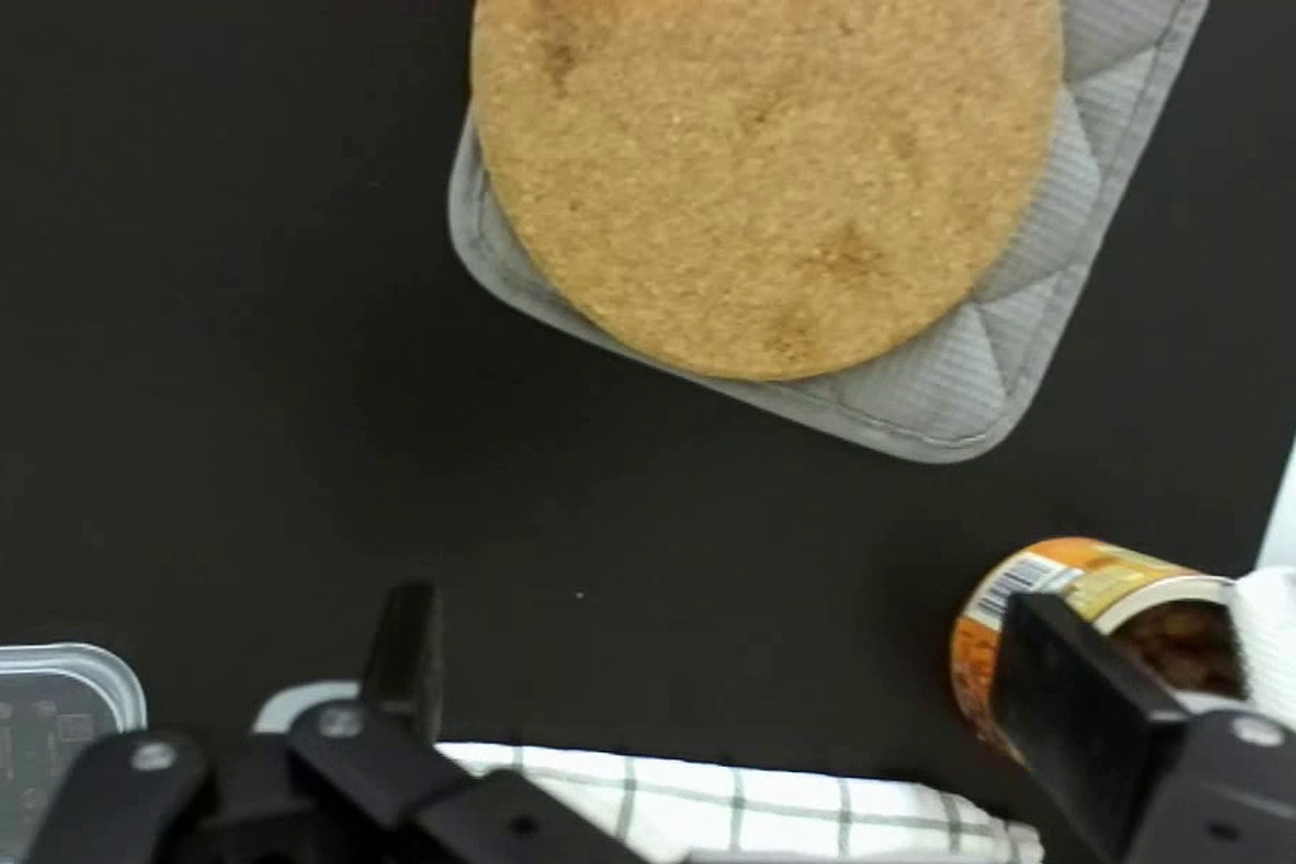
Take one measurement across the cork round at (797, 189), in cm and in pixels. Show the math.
True size: about 16.7 cm
Edge pixels: (493, 189), (1034, 189)
Size in the image = 1034 - 493 = 541 px
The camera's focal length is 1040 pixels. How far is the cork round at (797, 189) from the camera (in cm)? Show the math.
Distance from the camera = focal length * true size / size in the image = 1040 * 16.7 / 541 = 32.1 cm
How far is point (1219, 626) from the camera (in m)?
0.314
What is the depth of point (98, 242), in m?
0.314
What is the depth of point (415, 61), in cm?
31.2
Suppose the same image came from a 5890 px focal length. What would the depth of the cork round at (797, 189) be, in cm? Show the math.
Distance from the camera = focal length * true size / size in the image = 5890 * 16.7 / 541 = 181.8 cm
